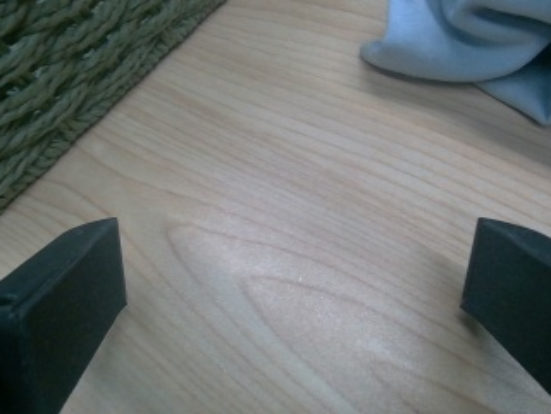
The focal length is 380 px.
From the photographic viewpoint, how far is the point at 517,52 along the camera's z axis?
115mm

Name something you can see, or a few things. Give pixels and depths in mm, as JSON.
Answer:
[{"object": "cloth", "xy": [508, 43], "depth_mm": 114}]

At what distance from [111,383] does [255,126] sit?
0.286 ft

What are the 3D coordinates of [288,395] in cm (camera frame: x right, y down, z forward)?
(0.3, 4.6, 9.1)

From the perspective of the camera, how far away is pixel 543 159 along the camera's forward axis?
0.12 m

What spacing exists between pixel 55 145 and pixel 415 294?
0.384 feet

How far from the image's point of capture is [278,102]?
133 millimetres

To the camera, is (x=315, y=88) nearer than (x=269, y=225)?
No

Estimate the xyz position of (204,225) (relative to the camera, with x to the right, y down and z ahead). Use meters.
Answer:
(-0.021, 0.005, 0.111)

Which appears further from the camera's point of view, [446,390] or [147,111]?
[147,111]

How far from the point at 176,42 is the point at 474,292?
0.430 ft

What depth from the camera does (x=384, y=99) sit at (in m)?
0.13

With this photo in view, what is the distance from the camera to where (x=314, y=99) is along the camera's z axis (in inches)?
5.25

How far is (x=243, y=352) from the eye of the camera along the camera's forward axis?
0.313 feet

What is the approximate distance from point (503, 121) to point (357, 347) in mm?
91

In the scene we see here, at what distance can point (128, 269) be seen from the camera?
0.10 m

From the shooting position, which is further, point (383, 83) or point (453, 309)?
point (383, 83)

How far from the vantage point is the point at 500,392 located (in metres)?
0.09
